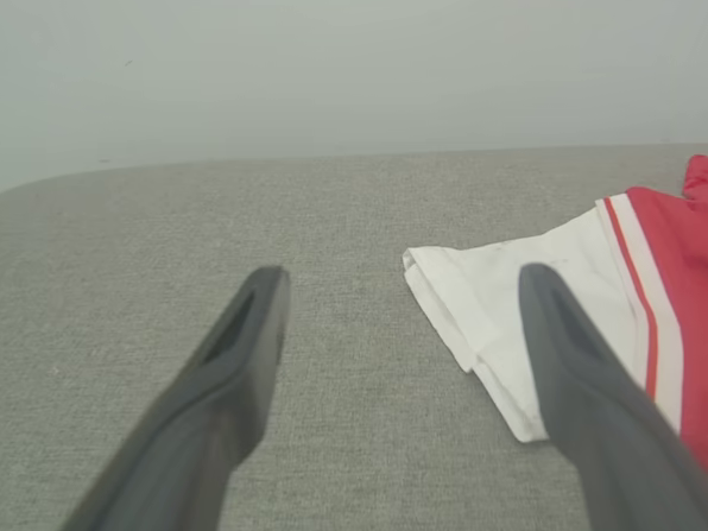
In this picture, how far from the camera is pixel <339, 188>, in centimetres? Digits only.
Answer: 41.9
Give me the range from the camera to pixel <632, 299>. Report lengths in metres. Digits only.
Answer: 0.263
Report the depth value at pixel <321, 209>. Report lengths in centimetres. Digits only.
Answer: 39.2
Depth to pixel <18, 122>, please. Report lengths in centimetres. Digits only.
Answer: 68.0
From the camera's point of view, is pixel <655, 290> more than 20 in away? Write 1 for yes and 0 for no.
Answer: 0
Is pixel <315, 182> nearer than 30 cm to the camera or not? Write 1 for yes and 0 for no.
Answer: 0
